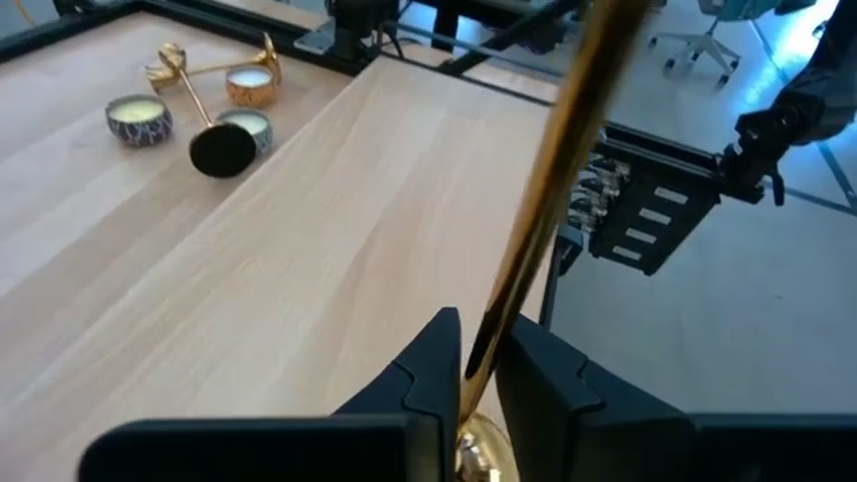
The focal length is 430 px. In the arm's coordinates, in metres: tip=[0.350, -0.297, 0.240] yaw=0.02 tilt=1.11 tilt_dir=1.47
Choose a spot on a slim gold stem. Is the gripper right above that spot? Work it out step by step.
Slim gold stem: pixel (498, 315)
Going straight down, the gripper lands at: (401, 447)
Offset right in the image ≈ -0.001 m
Offset up in the image ≈ -0.012 m, after correcting for the viewing angle (in raw pixels, the point is above the landing spot)
Image right, in the arm's axes = (cos(yaw), sin(yaw)) = (cos(0.02), sin(0.02)) = (1.000, 0.020)
Image up, in the arm's axes = (-sin(yaw), cos(yaw)) = (-0.020, 1.000)
Move = offset right × image right + offset up × image up = -0.001 × (1.000, 0.020) + (-0.012) × (-0.020, 1.000) = (-0.001, -0.012) m
New position = tip + move = (0.350, -0.297) + (-0.001, -0.012) = (0.349, -0.309) m
Distance to move = √((-0.001)² + (-0.012)²) = 0.012 m
Lined up (within 0.02 m)? 0.012 < 0.02, so yes
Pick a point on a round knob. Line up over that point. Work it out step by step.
Round knob: pixel (482, 453)
Going straight down, the gripper lands at: (401, 447)
Offset right in the image ≈ 0.033 m
Offset up in the image ≈ -0.003 m
Image right, in the arm's axes = (cos(yaw), sin(yaw)) = (cos(0.02), sin(0.02)) = (1.000, 0.020)
Image up, in the arm's axes = (-sin(yaw), cos(yaw)) = (-0.020, 1.000)
Move = offset right × image right + offset up × image up = 0.033 × (1.000, 0.020) + (-0.003) × (-0.020, 1.000) = (0.033, -0.002) m
New position = tip + move = (0.350, -0.297) + (0.033, -0.002) = (0.383, -0.299) m
Distance to move = √(0.033² + (-0.002)²) = 0.033 m
Lined up to begin with (within 0.02 m)? 0.033 ≥ 0.02, so no
